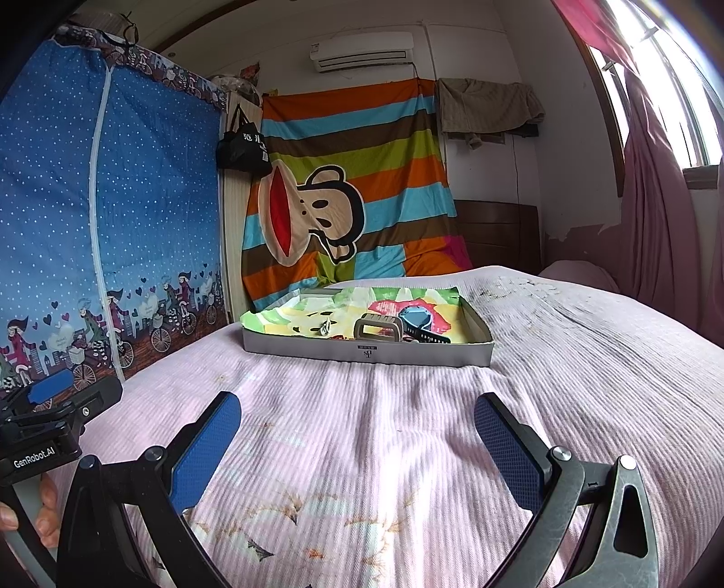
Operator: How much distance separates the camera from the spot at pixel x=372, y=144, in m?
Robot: 1.60 m
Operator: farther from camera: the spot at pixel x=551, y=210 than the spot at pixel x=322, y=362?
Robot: yes
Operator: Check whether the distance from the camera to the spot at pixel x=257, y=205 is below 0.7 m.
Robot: no
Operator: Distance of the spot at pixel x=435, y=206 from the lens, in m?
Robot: 1.56 m
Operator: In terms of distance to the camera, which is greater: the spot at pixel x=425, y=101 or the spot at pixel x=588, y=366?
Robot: the spot at pixel x=425, y=101
